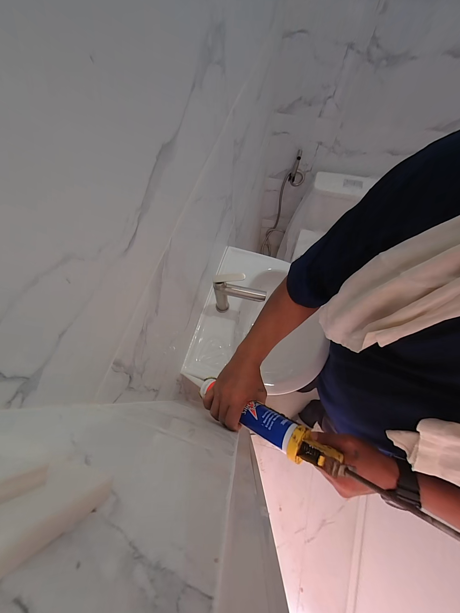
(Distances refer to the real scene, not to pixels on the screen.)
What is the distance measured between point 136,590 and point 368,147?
1.363 metres

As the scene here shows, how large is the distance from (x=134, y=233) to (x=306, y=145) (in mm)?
1043

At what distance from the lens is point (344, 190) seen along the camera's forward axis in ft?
3.346

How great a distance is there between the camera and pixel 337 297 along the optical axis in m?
0.315

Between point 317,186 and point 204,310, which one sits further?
point 317,186

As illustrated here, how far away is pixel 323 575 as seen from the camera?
3.169 feet

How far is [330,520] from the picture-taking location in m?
1.051

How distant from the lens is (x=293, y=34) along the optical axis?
64.3 cm

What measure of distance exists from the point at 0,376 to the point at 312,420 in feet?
4.271

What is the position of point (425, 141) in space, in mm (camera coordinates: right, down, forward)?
(744, -629, 845)

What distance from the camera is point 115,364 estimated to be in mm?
285

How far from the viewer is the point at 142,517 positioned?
9.9cm

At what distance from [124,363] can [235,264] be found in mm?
462

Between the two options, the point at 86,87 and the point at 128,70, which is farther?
the point at 86,87

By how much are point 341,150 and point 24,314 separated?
1.274m

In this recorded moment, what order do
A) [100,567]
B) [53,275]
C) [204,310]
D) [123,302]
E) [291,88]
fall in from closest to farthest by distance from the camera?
1. [100,567]
2. [53,275]
3. [123,302]
4. [204,310]
5. [291,88]

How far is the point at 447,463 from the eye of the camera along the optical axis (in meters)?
0.239

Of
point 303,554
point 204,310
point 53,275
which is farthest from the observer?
point 303,554

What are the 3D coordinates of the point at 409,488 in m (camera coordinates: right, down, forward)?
(0.261, 0.264, 0.323)

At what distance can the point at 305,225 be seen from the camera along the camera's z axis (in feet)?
3.802

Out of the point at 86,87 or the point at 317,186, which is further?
the point at 317,186

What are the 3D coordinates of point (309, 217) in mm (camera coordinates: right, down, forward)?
(400, -448, 1123)

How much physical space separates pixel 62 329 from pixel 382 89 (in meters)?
1.216
